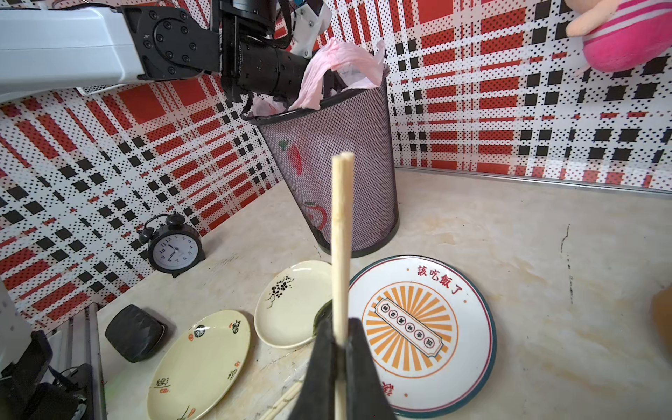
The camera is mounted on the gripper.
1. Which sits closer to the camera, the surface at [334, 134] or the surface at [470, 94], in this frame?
the surface at [334, 134]
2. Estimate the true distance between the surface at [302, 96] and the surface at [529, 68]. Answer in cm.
42.9 cm
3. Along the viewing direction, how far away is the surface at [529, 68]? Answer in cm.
42.7 cm
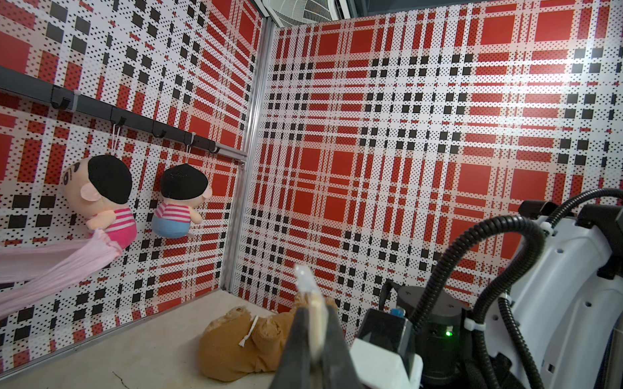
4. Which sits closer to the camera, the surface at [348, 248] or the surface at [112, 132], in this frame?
the surface at [112, 132]
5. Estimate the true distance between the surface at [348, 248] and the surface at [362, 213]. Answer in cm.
11.1 cm
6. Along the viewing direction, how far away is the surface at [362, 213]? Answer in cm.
69.4 cm
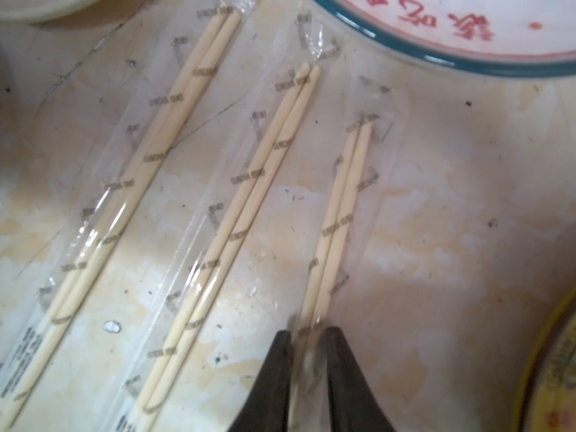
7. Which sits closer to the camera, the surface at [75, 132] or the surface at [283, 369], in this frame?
the surface at [283, 369]
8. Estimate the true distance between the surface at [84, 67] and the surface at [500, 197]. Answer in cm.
18.5 cm
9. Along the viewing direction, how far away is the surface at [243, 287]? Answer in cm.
10.4 cm
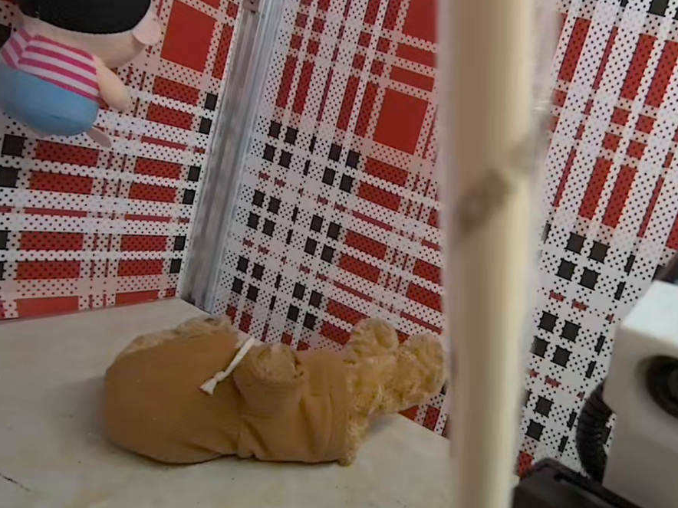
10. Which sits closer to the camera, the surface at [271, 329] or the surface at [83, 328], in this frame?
the surface at [83, 328]
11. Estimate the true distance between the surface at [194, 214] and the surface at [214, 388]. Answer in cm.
44.9 cm
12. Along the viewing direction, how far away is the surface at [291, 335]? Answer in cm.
83.5 cm
